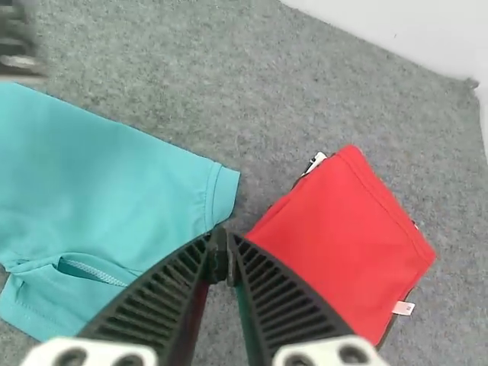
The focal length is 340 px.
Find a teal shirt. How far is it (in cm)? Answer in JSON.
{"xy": [101, 198], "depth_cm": 31.4}
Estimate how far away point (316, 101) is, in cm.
45.6
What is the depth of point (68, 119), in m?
0.327
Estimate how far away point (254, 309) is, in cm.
9.2
